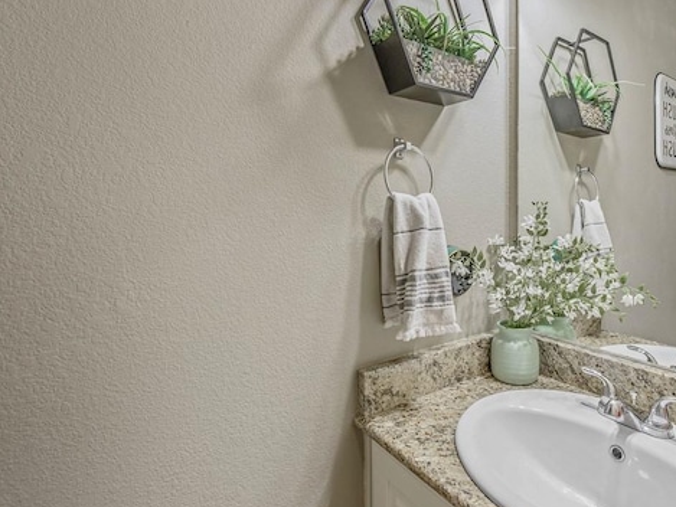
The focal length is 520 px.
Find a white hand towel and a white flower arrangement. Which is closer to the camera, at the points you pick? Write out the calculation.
White hand towel: pixel (415, 268), depth ≈ 100.1 cm
White flower arrangement: pixel (552, 277), depth ≈ 111.1 cm
Depths: 100.1 < 111.1
Closer: white hand towel
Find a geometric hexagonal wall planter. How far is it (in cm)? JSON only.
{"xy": [430, 26], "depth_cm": 99.8}
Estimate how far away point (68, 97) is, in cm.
74.9
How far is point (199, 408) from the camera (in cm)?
84.7
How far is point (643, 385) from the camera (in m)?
1.00
